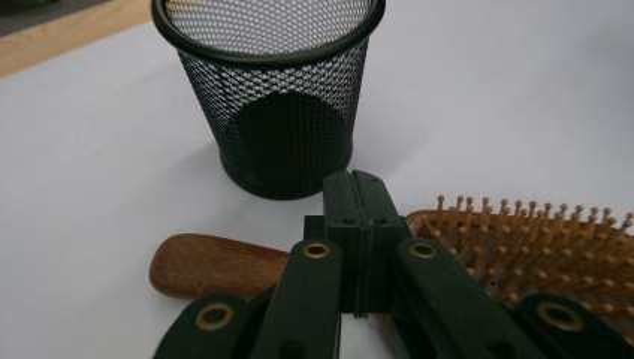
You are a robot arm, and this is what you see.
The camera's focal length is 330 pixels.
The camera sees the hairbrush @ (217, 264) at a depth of 15 cm.
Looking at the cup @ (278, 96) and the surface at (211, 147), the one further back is the surface at (211, 147).
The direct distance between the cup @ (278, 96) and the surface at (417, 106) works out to 14 cm.
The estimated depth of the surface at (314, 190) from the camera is 19 cm.
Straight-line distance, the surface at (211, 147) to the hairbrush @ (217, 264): 9 cm.
